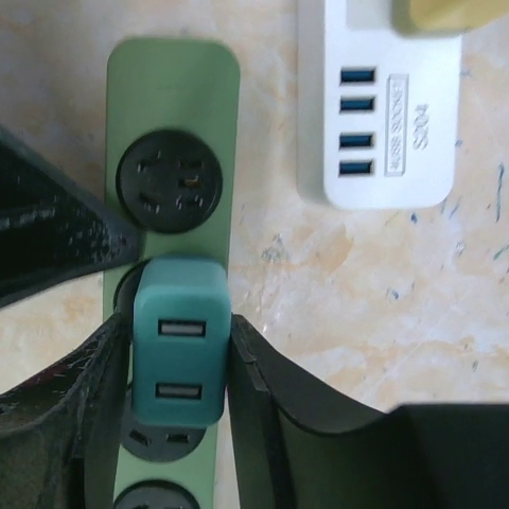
(1) Quick check: if the gripper pushes 14 cm straight ahead, do the fingertips go beyond the white USB power strip located at column 376, row 74?
Solution: yes
(2) Someone wants to drag the green power strip located at column 173, row 76 to the white USB power strip located at column 376, row 74. Do they drag it right or left in the picture?
Solution: right
(3) The teal plug is fixed in place; which horizontal direction should the white USB power strip located at column 376, row 74 be shifted to reach it?
Solution: left
(4) Which way in the image, up or down, should the robot move the green power strip located at column 173, row 76 to put it at the teal plug?
Solution: down
(5) which way does the teal plug move in the image to get to the white USB power strip located at column 376, row 74, up or down?
Solution: up
(6) If we drive the gripper forward 8.7 cm, do the fingertips go past the point where they'd be even with the green power strip located at column 173, row 76?
Solution: yes
